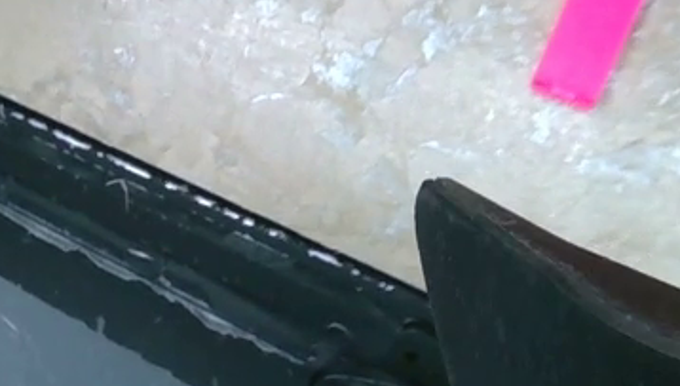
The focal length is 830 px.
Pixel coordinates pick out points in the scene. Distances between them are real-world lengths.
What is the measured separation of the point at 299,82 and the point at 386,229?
8.0cm

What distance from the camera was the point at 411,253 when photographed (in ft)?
1.320

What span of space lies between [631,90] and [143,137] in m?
0.234

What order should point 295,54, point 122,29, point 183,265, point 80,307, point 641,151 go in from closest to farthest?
point 641,151 → point 295,54 → point 122,29 → point 183,265 → point 80,307

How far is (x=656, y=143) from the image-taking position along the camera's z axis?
35.0 cm

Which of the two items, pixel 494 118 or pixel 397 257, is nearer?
pixel 494 118

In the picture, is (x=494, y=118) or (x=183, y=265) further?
(x=183, y=265)

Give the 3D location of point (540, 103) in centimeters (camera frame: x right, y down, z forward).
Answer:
(8.0, -3.8, 35.8)

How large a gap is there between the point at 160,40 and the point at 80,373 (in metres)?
0.219

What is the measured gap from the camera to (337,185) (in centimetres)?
40.3

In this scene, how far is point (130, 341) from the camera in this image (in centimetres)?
47.4

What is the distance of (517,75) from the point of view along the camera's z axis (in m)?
0.357

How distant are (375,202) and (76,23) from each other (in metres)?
0.183

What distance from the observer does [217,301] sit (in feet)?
1.458

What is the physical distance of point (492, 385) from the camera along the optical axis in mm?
123

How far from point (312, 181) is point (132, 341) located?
155 mm

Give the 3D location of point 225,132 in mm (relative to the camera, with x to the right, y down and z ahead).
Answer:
(-59, -31, 413)

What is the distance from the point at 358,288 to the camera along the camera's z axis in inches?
16.32

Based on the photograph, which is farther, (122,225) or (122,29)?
(122,225)

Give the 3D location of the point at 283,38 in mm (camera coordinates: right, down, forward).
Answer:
(-27, -72, 385)

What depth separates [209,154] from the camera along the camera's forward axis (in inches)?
16.58

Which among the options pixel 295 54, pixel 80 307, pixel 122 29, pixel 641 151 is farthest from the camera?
pixel 80 307
